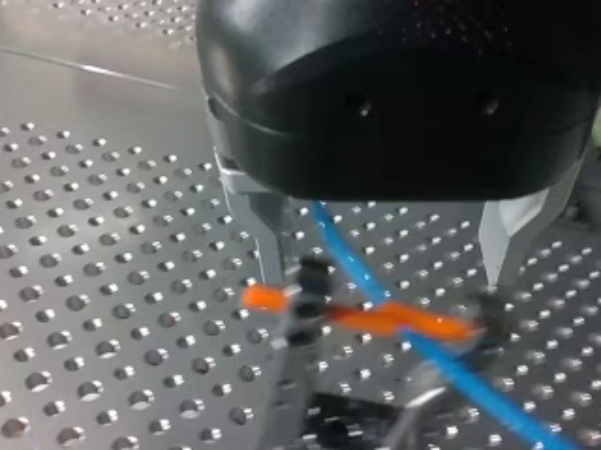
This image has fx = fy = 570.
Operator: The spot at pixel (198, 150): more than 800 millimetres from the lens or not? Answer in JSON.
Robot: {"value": false}
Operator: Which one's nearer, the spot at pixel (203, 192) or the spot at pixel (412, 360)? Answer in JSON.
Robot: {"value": "spot at pixel (412, 360)"}
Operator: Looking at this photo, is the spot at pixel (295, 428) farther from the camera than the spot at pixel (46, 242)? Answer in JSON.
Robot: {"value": false}
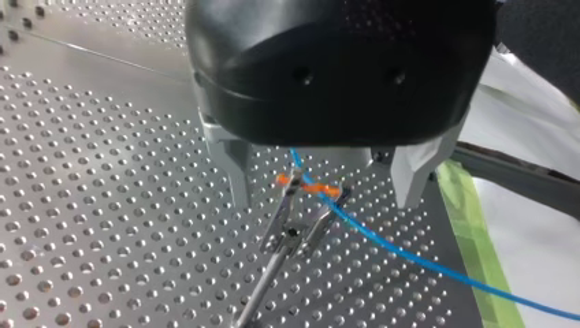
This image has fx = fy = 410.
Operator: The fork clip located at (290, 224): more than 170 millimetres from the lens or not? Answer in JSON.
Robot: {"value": true}
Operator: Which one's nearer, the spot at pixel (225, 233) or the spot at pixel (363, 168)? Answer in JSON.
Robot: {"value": "spot at pixel (225, 233)"}
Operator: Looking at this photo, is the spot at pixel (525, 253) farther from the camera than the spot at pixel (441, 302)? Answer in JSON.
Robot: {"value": true}
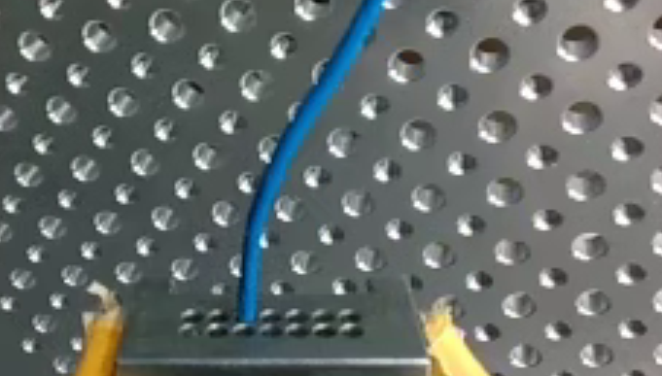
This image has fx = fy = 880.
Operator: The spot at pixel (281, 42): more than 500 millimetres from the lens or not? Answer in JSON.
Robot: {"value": false}
